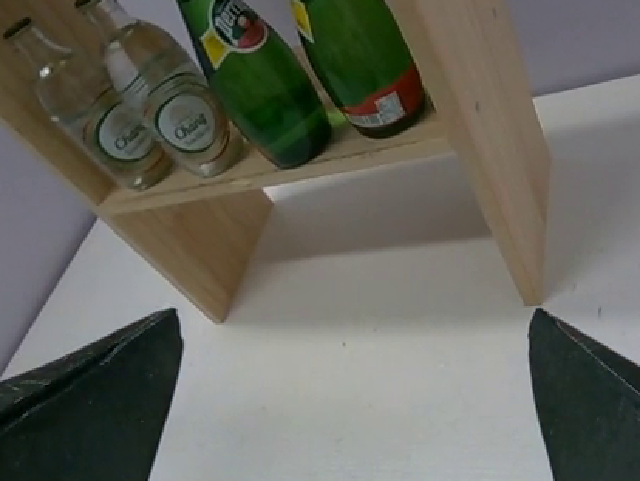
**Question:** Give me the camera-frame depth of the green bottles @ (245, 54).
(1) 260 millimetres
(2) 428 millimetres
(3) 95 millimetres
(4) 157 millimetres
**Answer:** (2)

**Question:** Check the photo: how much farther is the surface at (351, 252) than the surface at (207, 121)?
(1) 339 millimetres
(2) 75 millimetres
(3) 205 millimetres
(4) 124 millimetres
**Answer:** (3)

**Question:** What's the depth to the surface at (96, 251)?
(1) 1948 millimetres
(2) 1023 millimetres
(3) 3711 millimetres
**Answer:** (2)

